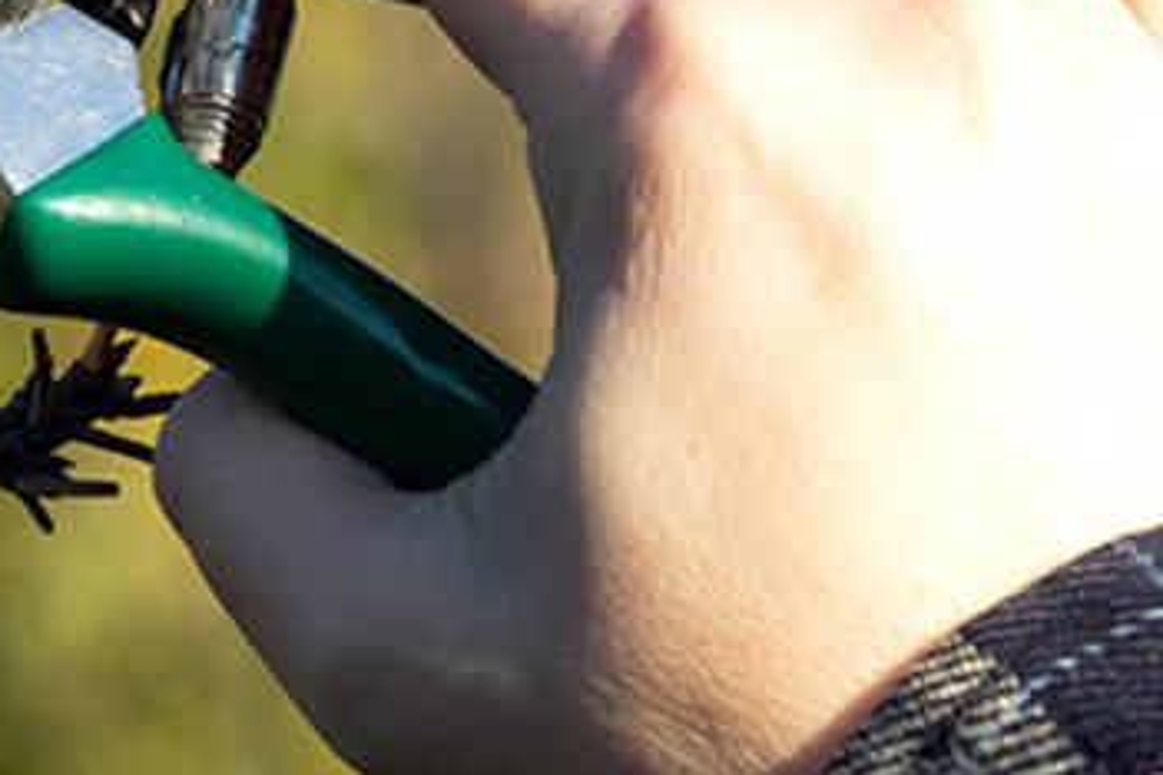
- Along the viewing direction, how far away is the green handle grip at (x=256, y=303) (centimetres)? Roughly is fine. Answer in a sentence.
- The distance from the camera to the green handle grip at (x=256, y=303) is 43cm.
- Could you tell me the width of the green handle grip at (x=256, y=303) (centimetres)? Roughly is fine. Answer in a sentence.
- Width-wise, the green handle grip at (x=256, y=303) comes in at 2cm.
